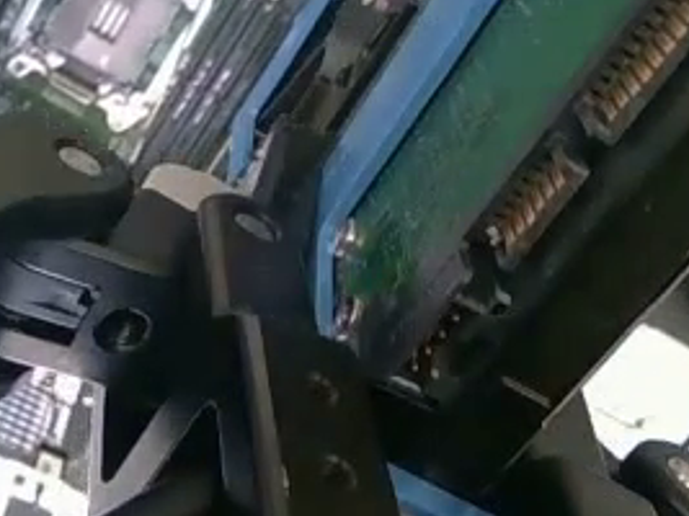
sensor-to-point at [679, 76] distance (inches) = 4
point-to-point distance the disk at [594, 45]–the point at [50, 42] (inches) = 18
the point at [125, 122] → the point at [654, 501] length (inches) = 18
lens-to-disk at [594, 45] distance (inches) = 4
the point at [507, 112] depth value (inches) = 4
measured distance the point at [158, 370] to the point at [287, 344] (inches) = 1
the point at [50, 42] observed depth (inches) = 20
